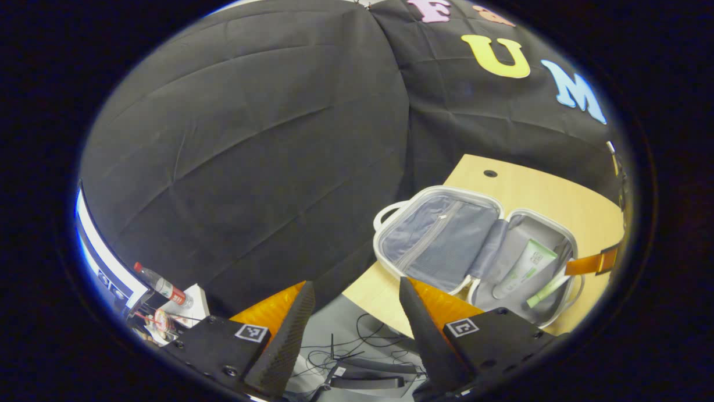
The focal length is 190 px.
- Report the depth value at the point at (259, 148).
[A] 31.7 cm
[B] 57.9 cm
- [B] 57.9 cm
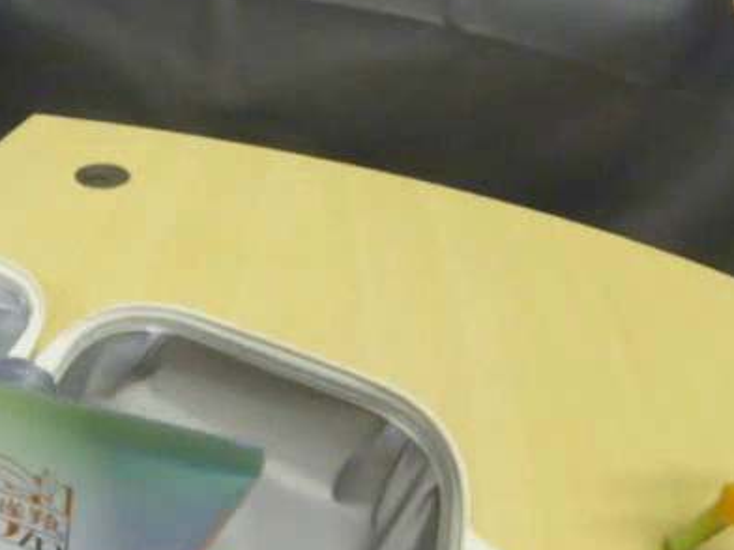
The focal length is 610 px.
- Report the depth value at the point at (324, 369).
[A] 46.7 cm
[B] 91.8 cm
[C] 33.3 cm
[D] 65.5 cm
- [C] 33.3 cm
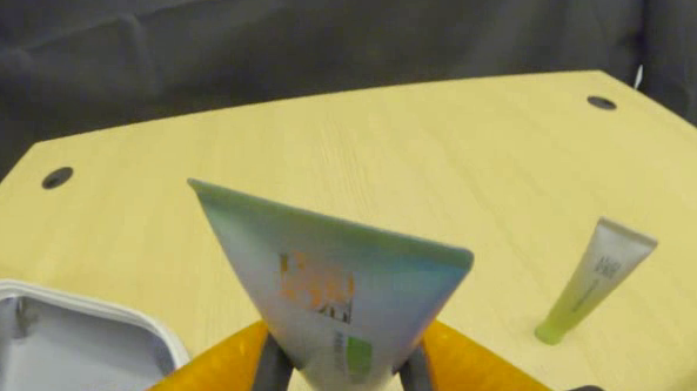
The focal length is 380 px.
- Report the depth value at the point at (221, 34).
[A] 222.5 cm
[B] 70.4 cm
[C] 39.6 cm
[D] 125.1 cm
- [B] 70.4 cm
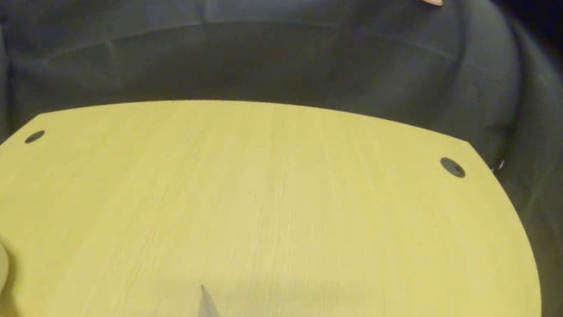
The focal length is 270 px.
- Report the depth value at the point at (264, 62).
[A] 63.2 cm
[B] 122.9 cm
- [A] 63.2 cm
